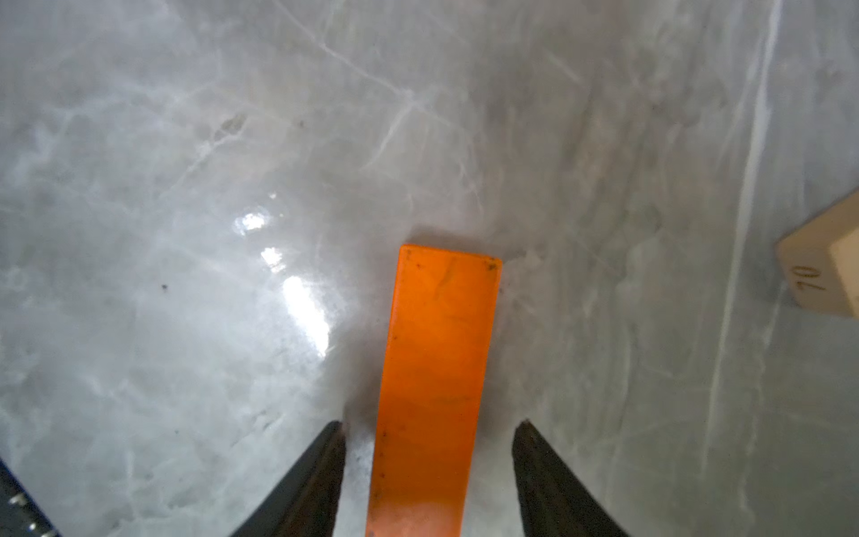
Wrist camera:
As the gripper's camera sees it, which way, up or down, to aim at the orange block at column 436, row 372?

up

The gripper needs to line up with the orange block at column 436, row 372; what side-to-side move does that take in cm?

right 0.2 cm

